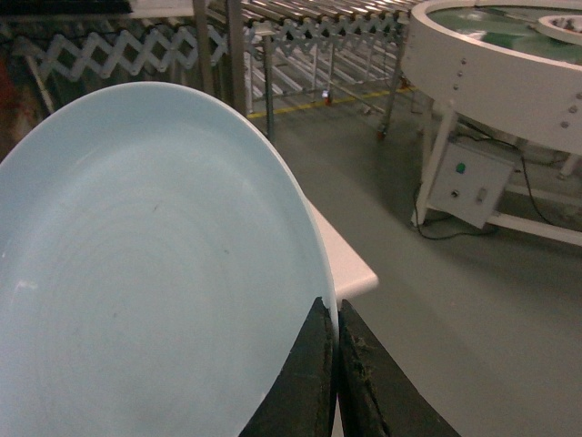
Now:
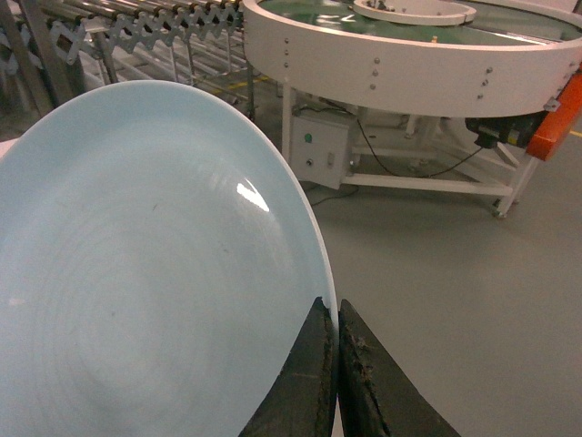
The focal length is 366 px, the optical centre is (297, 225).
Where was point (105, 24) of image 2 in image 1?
[273, 28]
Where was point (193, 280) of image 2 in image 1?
moved
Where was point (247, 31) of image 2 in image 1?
[412, 45]
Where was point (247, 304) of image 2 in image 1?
moved
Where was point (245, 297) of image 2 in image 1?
moved
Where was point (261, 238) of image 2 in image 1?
moved
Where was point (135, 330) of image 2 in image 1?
moved
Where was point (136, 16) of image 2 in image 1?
[301, 22]
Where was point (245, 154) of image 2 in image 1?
moved
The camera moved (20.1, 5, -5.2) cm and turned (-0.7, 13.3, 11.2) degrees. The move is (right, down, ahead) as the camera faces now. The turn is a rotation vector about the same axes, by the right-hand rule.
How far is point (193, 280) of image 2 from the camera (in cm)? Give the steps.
In image 1: it moved, so can't triangulate
Depth by eye ≈ 13.1 cm
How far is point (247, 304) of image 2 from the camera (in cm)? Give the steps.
In image 1: it moved, so can't triangulate
Depth by eye ≈ 12.0 cm
